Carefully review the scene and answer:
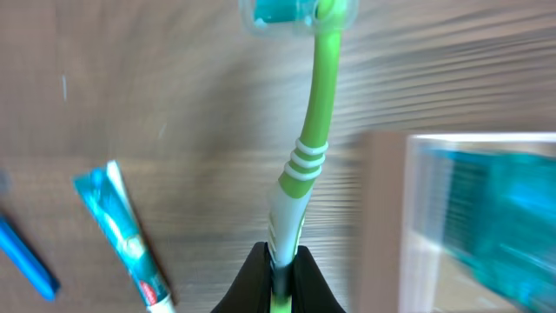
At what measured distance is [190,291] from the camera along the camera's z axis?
0.848 feet

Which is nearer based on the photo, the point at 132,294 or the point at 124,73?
the point at 124,73

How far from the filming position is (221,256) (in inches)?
10.07

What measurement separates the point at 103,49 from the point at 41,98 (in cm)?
6.6

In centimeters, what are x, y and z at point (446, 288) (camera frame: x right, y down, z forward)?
(16.5, 12.8, 27.4)

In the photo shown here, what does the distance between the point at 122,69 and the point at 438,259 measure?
331 millimetres

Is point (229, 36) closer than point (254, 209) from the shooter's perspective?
Yes

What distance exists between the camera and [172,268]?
0.835ft

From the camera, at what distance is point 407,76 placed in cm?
24.5

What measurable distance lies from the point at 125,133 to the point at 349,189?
0.657 ft

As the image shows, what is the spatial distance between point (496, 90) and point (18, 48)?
0.405 m

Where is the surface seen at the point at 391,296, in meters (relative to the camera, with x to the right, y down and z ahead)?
(0.109, 0.134, 0.271)

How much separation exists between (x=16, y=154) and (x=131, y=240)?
0.122 meters

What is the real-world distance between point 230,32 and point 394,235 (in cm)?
23.2

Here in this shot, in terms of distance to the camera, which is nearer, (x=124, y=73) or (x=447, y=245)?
(x=124, y=73)

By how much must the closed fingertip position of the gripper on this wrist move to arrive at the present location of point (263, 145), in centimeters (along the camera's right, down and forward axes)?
(-1.2, -4.4, 15.0)

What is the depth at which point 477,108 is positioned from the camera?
0.828 feet

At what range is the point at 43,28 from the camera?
0.729 feet

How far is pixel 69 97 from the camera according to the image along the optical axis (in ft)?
0.755

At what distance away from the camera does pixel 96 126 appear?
23.4 centimetres

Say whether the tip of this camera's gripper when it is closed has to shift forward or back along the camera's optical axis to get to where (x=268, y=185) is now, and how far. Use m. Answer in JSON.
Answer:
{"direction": "forward", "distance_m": 0.155}

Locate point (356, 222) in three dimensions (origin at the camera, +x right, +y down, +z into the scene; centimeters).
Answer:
(7.2, 6.0, 25.9)

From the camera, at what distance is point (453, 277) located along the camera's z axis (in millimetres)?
273

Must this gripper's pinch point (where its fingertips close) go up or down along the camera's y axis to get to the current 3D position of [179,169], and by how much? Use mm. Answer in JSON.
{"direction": "up", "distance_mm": 24}

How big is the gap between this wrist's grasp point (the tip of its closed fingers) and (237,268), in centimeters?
18.0
